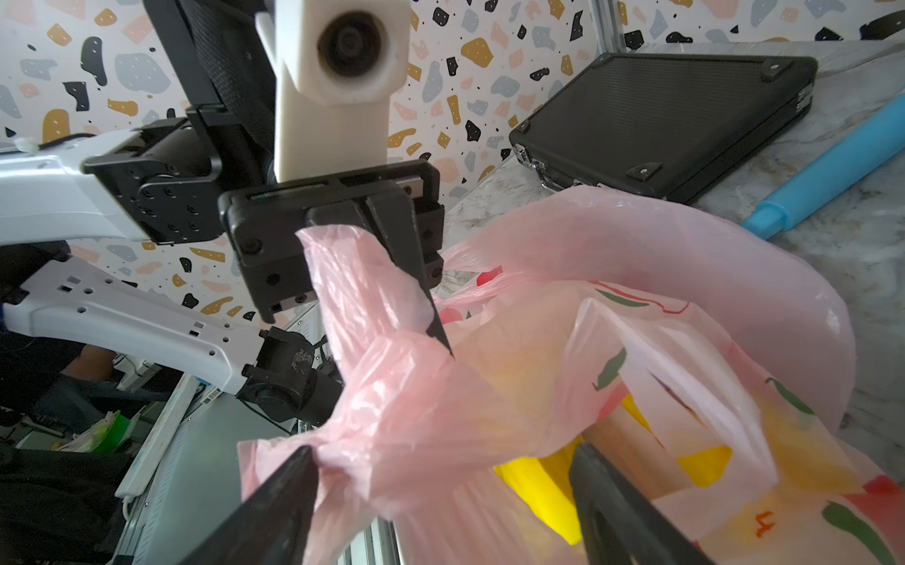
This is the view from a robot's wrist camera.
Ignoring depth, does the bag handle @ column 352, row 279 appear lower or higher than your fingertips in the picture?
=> higher
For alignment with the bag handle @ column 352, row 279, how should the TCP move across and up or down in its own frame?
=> left by 32 mm, then up by 40 mm
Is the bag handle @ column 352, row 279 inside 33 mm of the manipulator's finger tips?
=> no
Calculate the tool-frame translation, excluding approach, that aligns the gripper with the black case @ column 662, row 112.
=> right by 251 mm, then up by 87 mm
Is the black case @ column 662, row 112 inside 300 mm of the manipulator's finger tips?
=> no
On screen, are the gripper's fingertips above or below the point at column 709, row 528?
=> above
